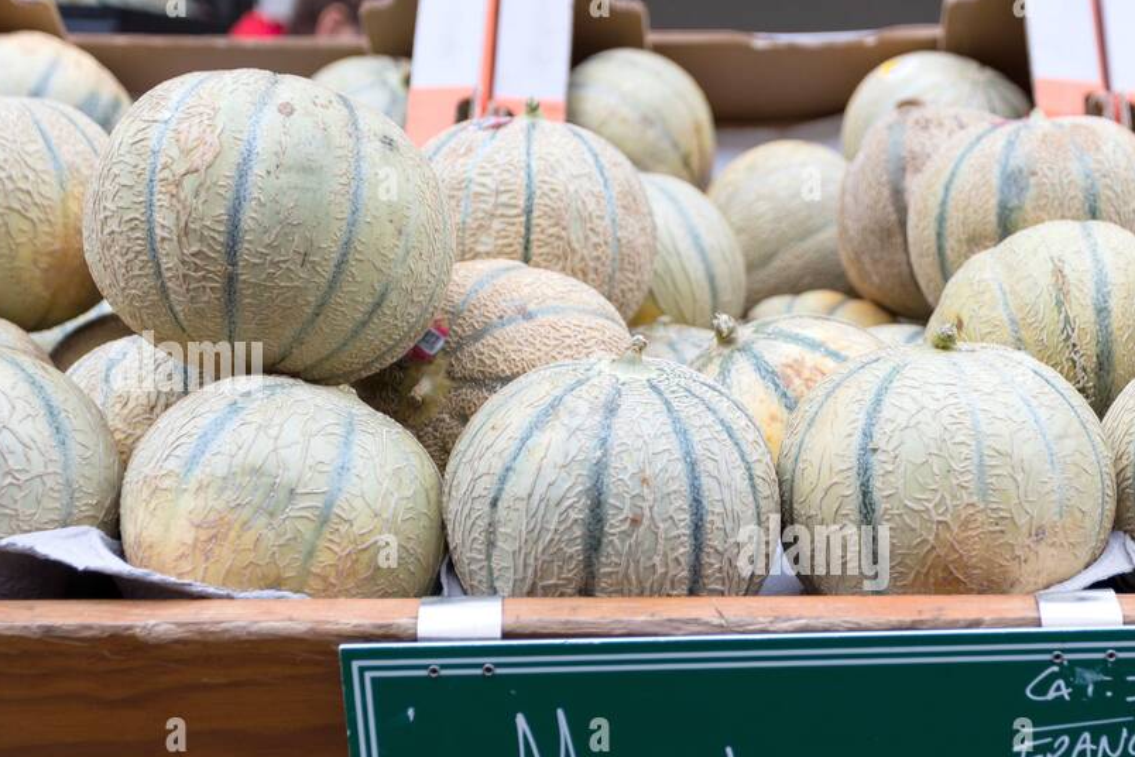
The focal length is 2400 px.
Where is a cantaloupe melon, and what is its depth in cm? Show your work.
Location: (267, 225)
Endpoints: (98, 170), (443, 284)
Apparent size = sqrt((443 - 98)^2 + (284 - 170)^2) = 363 px
Physical size ≈ 14.4 cm
Distance from the camera = focal length * physical size / apparent size = 2400 * 14.4 / 363 = 95.2 cm
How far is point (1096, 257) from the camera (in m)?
1.04
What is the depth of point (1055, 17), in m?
1.40
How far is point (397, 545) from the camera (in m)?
0.91
